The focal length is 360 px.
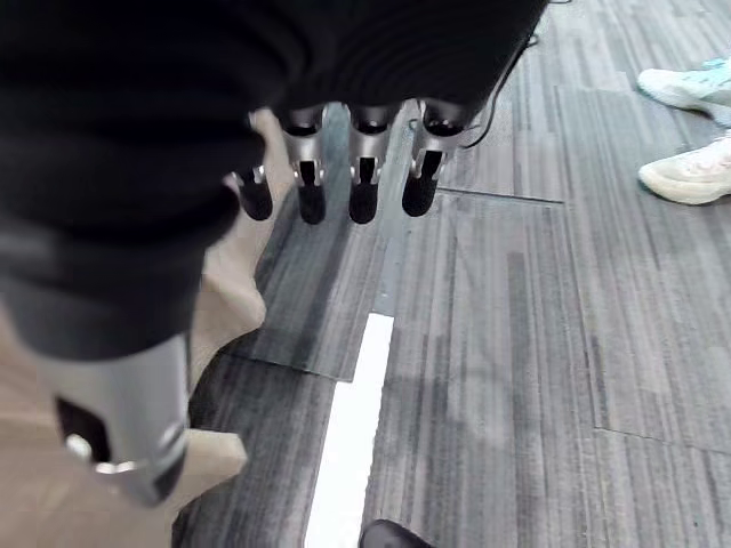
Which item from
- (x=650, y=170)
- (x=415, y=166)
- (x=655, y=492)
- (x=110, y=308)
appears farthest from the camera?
(x=650, y=170)

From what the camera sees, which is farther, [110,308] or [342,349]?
[342,349]

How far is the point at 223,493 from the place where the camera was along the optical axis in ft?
1.541

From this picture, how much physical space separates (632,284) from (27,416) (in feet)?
2.611

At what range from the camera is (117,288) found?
0.063 m

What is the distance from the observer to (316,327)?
0.593m

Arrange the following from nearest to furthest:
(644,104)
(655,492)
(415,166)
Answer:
(415,166) → (655,492) → (644,104)

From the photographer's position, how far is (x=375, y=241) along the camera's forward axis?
2.259 feet

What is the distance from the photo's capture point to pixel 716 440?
495mm

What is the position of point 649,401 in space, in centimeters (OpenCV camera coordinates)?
(42.8, 15.7, 52.5)

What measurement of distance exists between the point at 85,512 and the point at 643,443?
63.3 cm

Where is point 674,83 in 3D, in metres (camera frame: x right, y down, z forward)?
(0.775, -0.516, 0.867)

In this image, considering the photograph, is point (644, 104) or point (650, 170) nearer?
point (650, 170)

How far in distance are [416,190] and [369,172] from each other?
0.109ft

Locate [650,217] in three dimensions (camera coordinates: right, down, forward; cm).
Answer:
(58.4, -15.4, 71.4)

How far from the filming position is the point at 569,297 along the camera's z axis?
620 millimetres

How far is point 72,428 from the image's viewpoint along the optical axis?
7.9 centimetres

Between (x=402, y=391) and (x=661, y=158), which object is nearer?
(x=402, y=391)

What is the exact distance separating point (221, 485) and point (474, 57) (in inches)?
21.24

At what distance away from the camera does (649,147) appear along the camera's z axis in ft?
2.706

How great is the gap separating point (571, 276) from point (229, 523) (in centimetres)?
66.2

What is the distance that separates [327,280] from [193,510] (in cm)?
38.7

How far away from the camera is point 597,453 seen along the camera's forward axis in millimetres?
491
